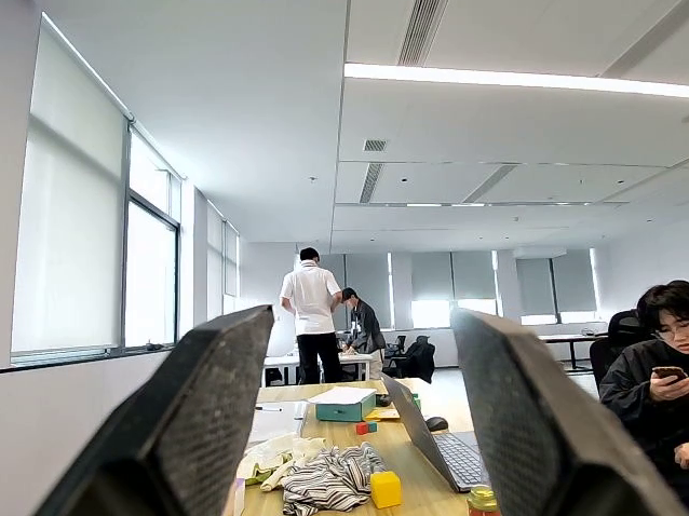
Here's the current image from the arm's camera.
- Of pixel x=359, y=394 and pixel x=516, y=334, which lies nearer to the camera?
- Pixel x=516, y=334
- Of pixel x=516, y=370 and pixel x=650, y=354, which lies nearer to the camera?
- Pixel x=516, y=370
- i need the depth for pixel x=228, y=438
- Approx. 67mm
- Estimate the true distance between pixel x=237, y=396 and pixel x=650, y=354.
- Approx. 1514mm
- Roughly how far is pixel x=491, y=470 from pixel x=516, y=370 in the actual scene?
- Approx. 28mm
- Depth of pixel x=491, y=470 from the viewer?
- Approx. 71mm
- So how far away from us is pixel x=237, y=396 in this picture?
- Approx. 73mm
